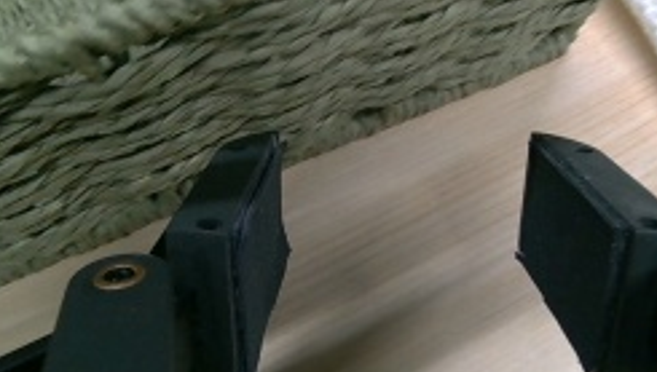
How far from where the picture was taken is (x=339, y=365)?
0.13 metres

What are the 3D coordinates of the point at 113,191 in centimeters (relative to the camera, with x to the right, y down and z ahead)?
(-4.2, 0.1, 11.8)

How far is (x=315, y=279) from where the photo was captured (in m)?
0.13

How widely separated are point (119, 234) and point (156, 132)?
0.04m

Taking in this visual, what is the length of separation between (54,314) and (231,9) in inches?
3.19

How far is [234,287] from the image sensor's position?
7.9 cm

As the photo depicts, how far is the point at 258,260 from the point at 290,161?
0.06m

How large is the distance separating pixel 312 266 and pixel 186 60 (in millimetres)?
59

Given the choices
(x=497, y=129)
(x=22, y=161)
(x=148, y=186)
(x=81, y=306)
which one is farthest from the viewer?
(x=497, y=129)

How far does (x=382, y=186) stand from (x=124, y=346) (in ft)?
0.29

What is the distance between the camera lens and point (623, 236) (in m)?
0.07

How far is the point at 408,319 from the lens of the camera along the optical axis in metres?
0.13

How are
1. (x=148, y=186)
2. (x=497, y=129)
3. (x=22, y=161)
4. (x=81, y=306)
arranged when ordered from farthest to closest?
(x=497, y=129), (x=148, y=186), (x=22, y=161), (x=81, y=306)

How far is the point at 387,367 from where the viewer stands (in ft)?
0.41

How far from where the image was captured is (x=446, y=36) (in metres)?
0.12

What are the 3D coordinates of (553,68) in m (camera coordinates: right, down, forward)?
(0.063, -0.033, 0.157)

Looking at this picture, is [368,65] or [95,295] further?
[368,65]

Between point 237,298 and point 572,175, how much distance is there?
0.05m

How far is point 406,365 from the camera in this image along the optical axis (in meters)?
0.13

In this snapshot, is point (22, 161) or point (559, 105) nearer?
point (22, 161)

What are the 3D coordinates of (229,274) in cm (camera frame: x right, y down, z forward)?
(-1.3, 1.2, 7.8)

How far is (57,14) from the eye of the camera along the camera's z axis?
157 millimetres

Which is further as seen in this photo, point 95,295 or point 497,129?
point 497,129
